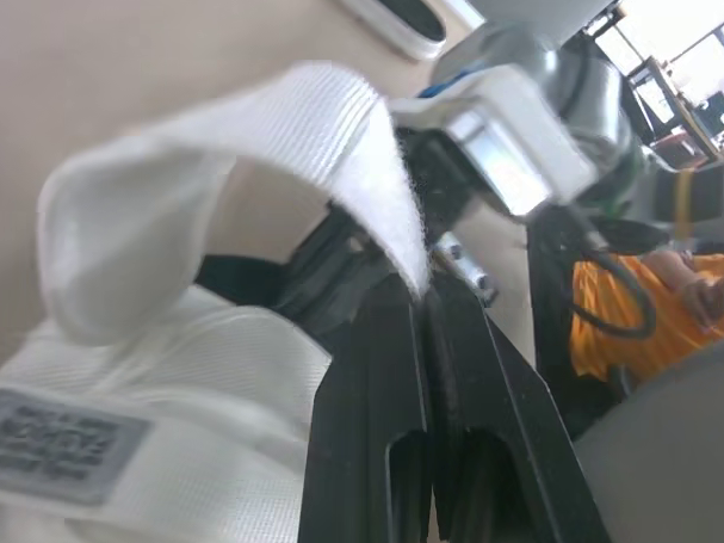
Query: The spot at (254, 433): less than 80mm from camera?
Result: No.
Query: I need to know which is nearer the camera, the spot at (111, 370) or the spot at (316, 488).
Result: spot at (316, 488)
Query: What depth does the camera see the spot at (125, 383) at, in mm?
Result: 128
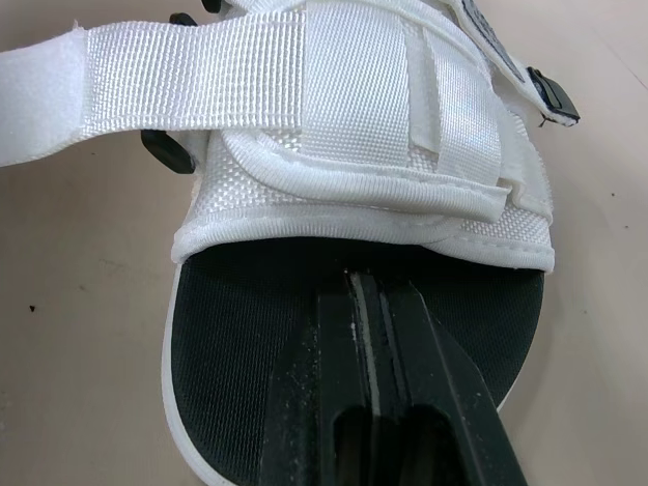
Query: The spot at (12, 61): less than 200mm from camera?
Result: Yes.
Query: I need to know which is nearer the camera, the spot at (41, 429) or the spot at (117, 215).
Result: spot at (41, 429)
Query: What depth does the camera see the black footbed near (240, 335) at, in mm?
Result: 89
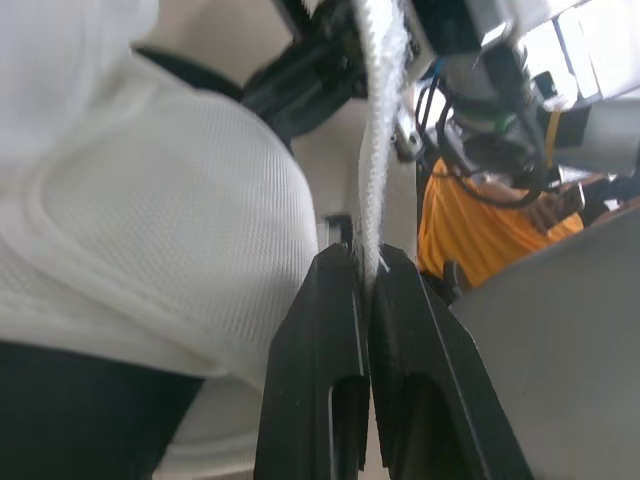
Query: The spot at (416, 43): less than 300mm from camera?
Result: Yes.
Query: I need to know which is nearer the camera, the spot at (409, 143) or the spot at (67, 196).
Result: spot at (67, 196)
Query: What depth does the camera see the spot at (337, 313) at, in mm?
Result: 64
